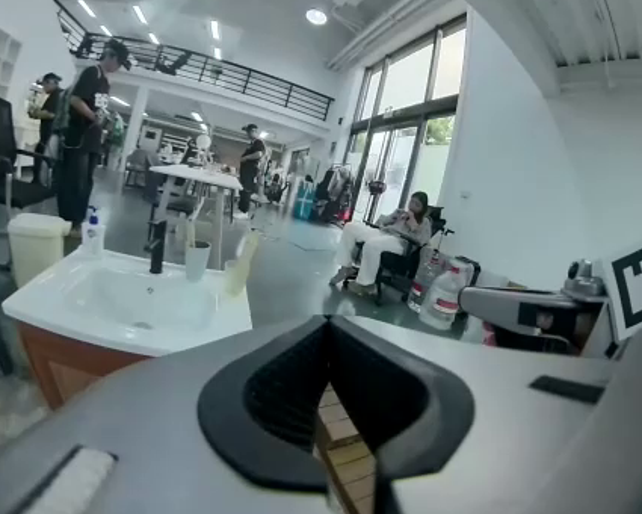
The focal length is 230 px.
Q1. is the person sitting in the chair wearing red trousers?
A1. No, the seated person's trousers are white.

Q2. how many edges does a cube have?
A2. A cube has 12 edges.

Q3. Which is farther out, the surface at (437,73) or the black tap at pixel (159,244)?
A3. surface at (437,73)

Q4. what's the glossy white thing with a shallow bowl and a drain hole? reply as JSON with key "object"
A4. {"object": "sink"}

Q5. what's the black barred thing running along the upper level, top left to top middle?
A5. It's a railing along the upper floor.

